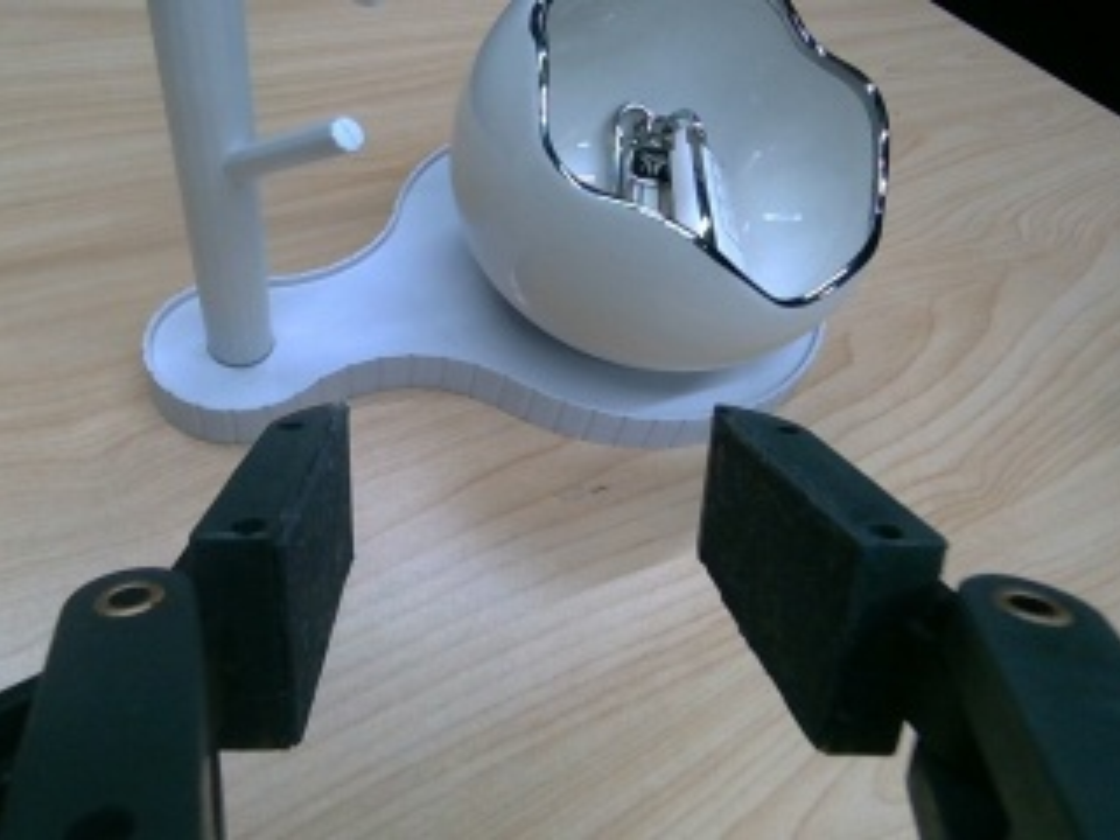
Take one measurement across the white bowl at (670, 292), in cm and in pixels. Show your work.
Physical size ≈ 13.2 cm
Edges: (453, 185), (883, 185)
Size in pixels = 883 − 453 = 430 px
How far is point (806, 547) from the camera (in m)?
0.078
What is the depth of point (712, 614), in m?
0.220
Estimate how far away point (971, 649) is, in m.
0.063
